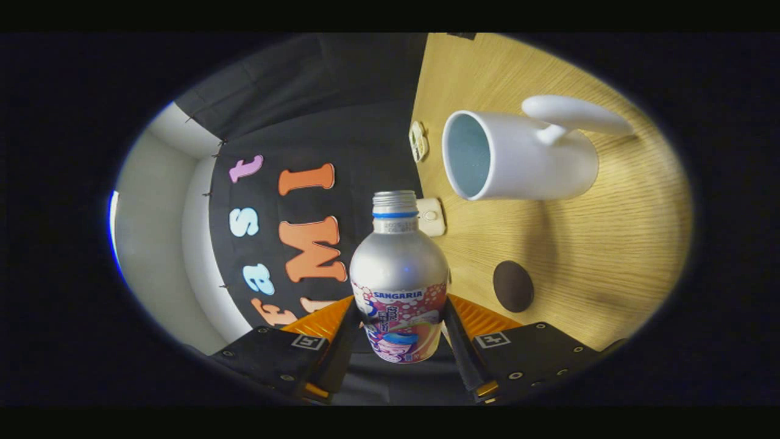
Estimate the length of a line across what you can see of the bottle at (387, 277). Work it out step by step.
Actual size ≈ 5.5 cm
Opposite edges: (350, 277), (447, 277)
Size in the image = 447 − 350 = 97 px
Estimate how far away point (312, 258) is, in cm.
82.4
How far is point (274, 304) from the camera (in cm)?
84.5
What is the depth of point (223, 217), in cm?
78.1
